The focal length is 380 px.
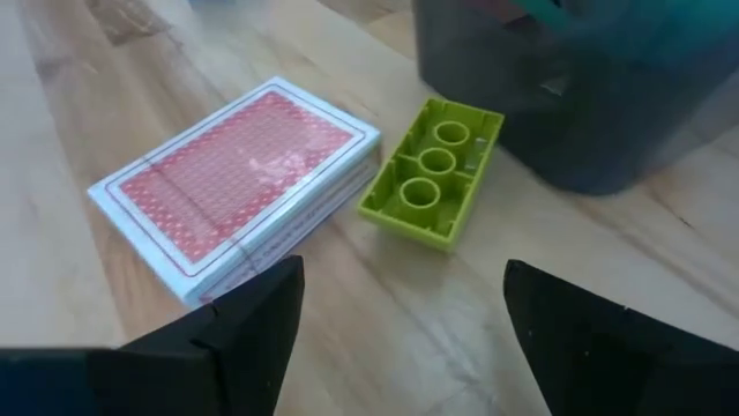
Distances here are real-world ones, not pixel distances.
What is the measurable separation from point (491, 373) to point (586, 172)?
0.081m

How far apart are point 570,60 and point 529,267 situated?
0.217ft

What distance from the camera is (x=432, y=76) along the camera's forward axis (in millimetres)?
188

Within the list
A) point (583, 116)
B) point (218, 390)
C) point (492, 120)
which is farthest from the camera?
point (492, 120)

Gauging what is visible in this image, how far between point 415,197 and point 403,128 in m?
0.060

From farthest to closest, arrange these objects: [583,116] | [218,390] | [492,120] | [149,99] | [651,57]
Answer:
1. [149,99]
2. [492,120]
3. [583,116]
4. [651,57]
5. [218,390]

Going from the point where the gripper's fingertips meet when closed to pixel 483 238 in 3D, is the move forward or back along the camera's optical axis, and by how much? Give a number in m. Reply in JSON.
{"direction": "forward", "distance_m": 0.028}

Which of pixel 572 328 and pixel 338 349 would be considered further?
pixel 338 349

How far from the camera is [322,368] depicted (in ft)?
0.366

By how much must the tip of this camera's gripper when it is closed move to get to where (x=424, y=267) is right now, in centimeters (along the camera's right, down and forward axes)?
(0.8, 0.2, 2.1)

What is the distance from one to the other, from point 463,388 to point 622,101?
9.6cm

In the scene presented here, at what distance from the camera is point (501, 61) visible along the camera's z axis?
0.458 feet

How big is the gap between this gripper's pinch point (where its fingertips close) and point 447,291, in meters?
0.023

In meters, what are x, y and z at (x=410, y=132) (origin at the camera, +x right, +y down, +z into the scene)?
(0.015, -0.028, 0.139)

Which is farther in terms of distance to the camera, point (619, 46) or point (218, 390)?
point (619, 46)

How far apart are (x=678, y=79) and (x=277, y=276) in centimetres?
11.7

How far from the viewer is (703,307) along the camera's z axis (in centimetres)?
11.7

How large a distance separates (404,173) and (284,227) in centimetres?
4.6

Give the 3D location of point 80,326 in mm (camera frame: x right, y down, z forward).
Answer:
(-96, 39, 123)

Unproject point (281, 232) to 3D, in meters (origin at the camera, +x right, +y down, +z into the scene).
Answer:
(-0.030, 0.008, 0.127)

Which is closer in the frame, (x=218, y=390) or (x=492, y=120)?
(x=218, y=390)

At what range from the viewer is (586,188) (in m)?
0.143

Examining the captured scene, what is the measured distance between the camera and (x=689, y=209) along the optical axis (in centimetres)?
14.0

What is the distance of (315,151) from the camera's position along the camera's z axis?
0.142 m

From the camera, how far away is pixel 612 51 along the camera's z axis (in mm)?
105

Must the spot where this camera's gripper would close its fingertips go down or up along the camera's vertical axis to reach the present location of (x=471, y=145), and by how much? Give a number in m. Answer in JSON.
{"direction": "up", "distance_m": 0.043}

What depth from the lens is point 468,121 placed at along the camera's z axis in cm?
14.5
